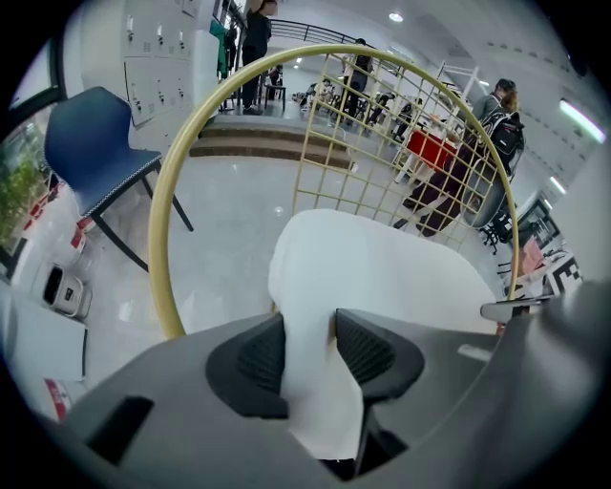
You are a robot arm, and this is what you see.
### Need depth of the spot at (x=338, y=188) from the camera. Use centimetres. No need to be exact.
Approximately 119 centimetres.

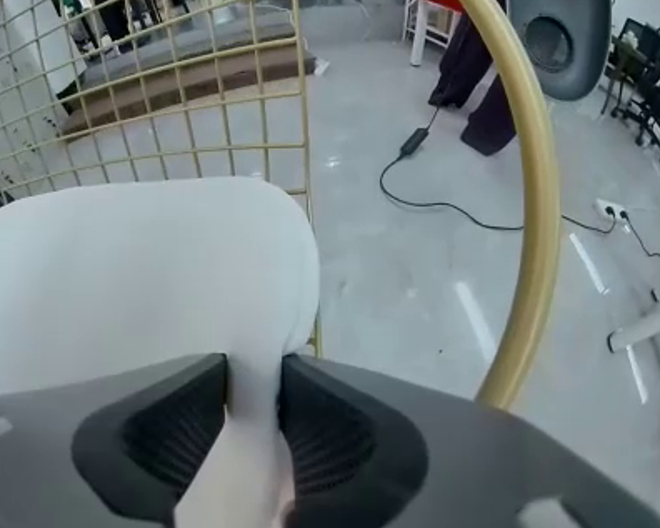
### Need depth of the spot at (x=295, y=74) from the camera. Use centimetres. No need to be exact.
Approximately 126 centimetres.

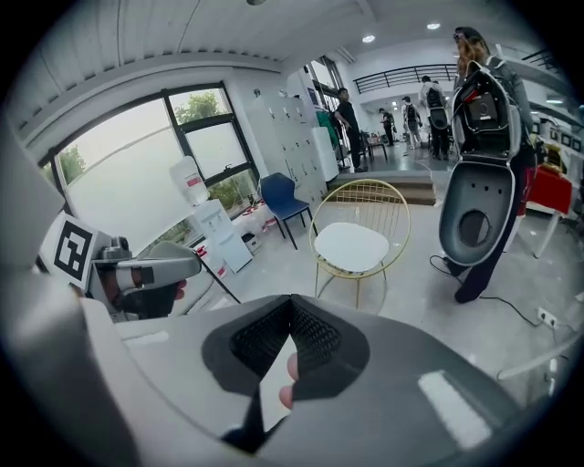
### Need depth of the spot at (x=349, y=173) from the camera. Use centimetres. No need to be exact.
Approximately 251 centimetres.

